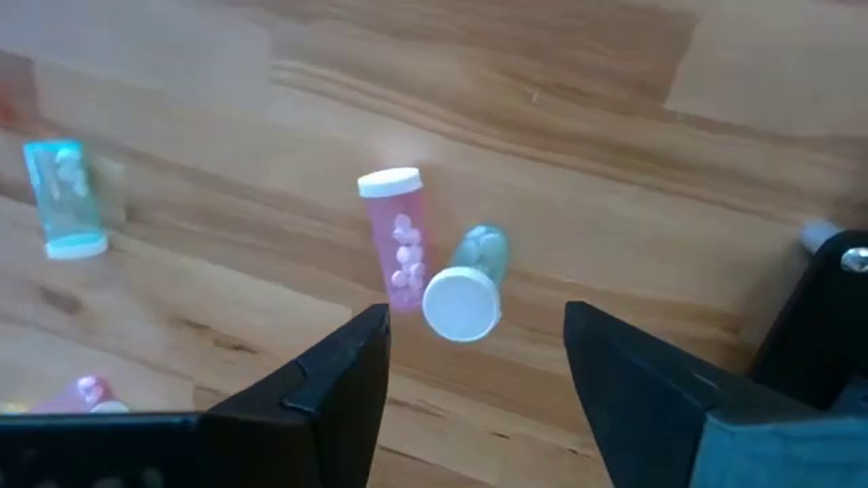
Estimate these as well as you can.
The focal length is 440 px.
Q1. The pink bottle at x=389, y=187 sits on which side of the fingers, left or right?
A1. Left!

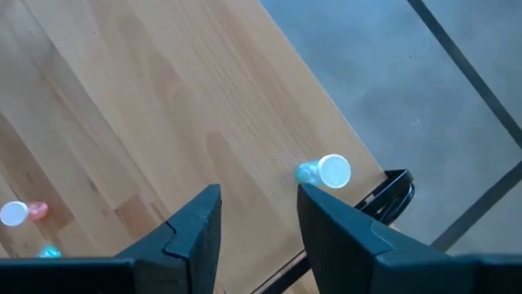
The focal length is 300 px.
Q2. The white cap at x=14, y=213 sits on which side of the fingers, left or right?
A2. Left!

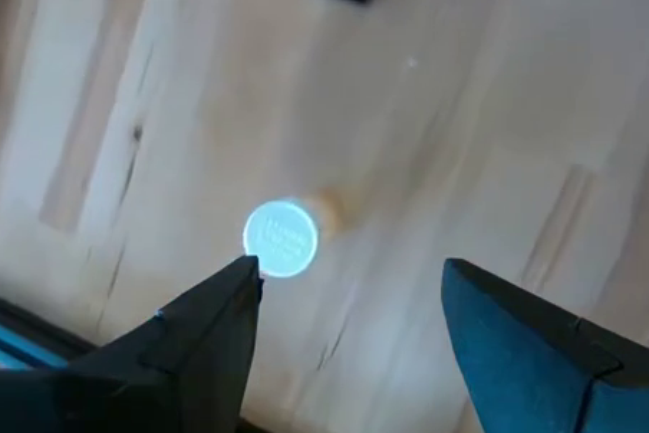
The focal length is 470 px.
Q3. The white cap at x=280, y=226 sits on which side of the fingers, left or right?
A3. Left!

